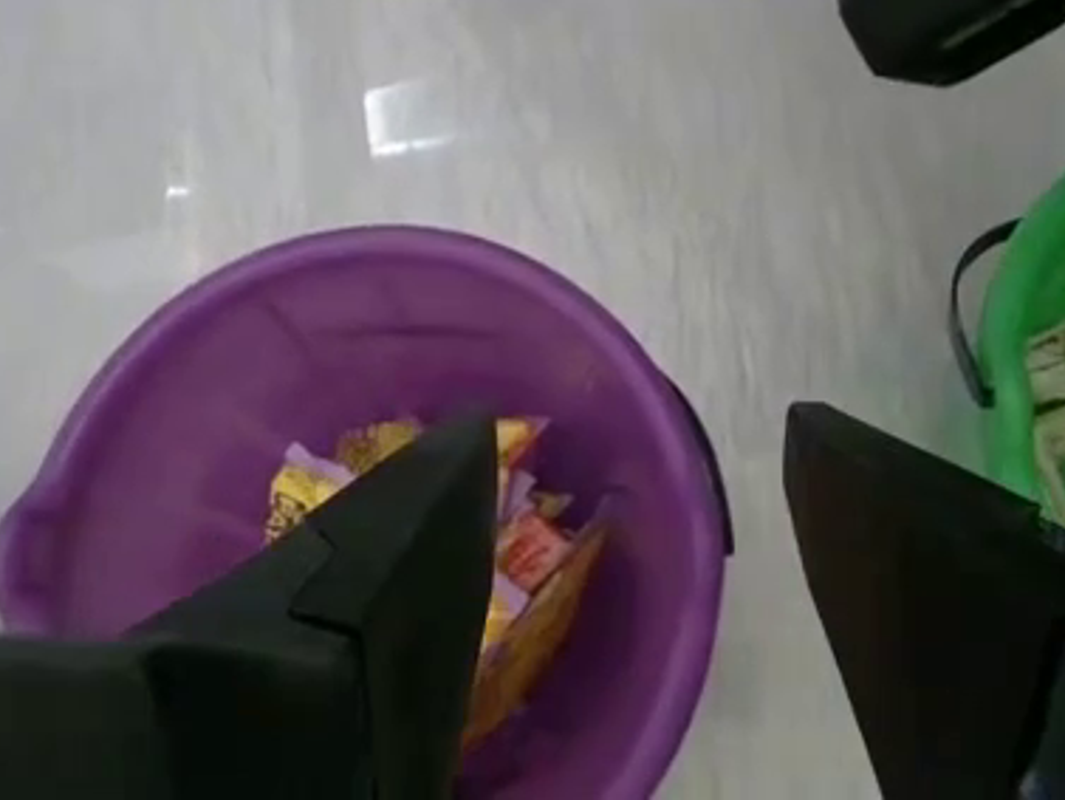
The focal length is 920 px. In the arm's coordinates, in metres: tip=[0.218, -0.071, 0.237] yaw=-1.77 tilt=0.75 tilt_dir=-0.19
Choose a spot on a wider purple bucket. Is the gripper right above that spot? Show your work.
Wider purple bucket: pixel (368, 323)
Going straight down, the gripper lands at: (603, 597)
Gap right in the picture ≈ -0.069 m
Gap up in the picture ≈ 0.073 m
Picture right, in the arm's axes = (cos(yaw), sin(yaw)) = (cos(-1.77), sin(-1.77)) = (-0.198, -0.980)
Picture up, in the arm's axes = (-sin(yaw), cos(yaw)) = (0.980, -0.198)
Move = gap right * picture right + gap up * picture up = -0.069 * (-0.198, -0.980) + 0.073 * (0.980, -0.198) = (0.085, 0.053) m
New position = tip + move = (0.218, -0.071) + (0.085, 0.053) = (0.303, -0.018) m
Length of the move = sqrt(0.085^2 + 0.053^2) = 0.100 m
Lined up (within 0.02 m)? 0.100 >= 0.02, so no
